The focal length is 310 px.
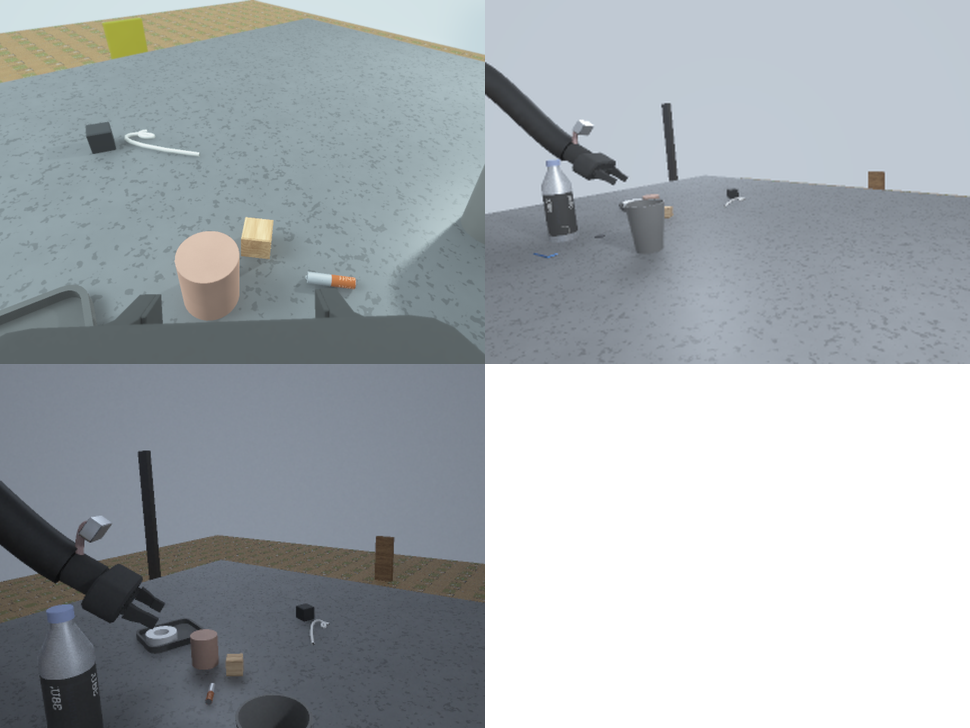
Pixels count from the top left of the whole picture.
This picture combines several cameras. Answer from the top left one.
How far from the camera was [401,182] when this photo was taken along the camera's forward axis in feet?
1.294

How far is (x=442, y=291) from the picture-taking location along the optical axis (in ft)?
0.897

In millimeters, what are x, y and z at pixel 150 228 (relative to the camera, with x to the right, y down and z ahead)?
(-97, 50, 336)

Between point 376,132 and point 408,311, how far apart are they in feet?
1.040

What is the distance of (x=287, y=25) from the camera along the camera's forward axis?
103.6 centimetres

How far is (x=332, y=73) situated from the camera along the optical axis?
697mm

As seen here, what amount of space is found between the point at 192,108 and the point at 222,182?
214 mm

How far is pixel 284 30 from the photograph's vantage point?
0.981 m

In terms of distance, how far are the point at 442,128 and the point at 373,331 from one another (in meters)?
0.547

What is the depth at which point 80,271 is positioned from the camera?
29.6 cm

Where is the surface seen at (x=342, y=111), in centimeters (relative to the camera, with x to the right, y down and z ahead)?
(18.6, -13.1, 55.3)

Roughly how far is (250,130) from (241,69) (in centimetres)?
27.5

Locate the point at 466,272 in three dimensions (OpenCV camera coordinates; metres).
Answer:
(0.223, 0.090, 0.288)

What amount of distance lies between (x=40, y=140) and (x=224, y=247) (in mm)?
372

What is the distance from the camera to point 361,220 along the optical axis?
0.343 meters

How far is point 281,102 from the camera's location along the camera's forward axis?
0.578m

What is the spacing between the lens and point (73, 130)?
0.489 m
